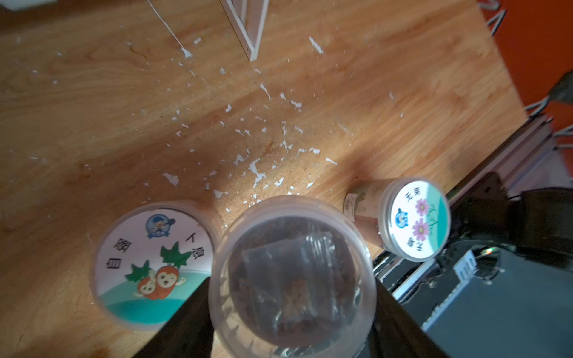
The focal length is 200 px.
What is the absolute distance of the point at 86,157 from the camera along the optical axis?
0.205 m

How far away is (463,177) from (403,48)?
234mm

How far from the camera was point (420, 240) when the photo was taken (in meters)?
0.208

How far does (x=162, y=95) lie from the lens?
0.751 feet

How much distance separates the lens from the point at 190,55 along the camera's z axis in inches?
9.47

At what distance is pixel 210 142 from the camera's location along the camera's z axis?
0.786 ft

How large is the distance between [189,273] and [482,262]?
0.464 m

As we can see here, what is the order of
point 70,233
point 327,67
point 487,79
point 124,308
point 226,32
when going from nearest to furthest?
point 124,308
point 70,233
point 226,32
point 327,67
point 487,79

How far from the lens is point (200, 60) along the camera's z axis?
0.798ft

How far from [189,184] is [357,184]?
0.717ft

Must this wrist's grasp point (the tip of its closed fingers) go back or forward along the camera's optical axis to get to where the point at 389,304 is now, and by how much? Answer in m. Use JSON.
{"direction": "back", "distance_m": 0.027}

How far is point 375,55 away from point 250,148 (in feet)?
0.801

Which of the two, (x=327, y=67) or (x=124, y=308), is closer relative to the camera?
(x=124, y=308)

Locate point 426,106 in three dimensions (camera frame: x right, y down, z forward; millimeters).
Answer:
(230, -106, 339)

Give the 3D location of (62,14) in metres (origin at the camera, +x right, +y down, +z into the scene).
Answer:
(-0.237, -0.155, 0.208)

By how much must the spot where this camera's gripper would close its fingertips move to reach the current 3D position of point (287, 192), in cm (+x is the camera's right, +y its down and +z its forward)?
(-0.3, -2.7, 16.7)

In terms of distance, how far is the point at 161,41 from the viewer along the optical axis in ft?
0.764

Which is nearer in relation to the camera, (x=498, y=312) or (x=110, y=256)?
(x=110, y=256)

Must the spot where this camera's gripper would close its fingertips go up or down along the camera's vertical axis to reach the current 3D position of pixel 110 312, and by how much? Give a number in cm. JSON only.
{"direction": "down", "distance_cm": 3.7}

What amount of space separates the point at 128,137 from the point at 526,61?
0.732m

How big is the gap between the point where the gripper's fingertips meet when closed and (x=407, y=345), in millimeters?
52

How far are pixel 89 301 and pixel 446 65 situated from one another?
0.590 metres

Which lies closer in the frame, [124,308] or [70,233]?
[124,308]

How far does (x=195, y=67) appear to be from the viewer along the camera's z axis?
24.1 cm

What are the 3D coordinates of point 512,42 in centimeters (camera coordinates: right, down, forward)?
(47.8, -26.2, 42.9)

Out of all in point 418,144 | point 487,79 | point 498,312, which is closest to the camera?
point 418,144

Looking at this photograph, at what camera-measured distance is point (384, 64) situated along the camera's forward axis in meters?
0.321
